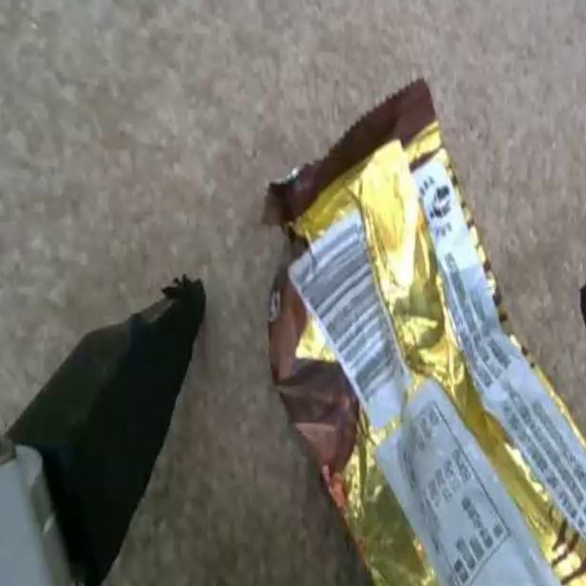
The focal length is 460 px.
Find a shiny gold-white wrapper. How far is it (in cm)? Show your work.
Location: (430, 382)
Opposite edges: (313, 457), (526, 348)
Size in pixels = √((526 - 313)² + (457 - 348)²) = 239 px
True size ≈ 7.2 cm
Depth = focal length · true size / size in pixels = 460 · 7.2 / 239 = 13.9 cm
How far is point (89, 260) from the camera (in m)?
0.125
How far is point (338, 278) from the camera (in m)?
0.131
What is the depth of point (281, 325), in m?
0.126
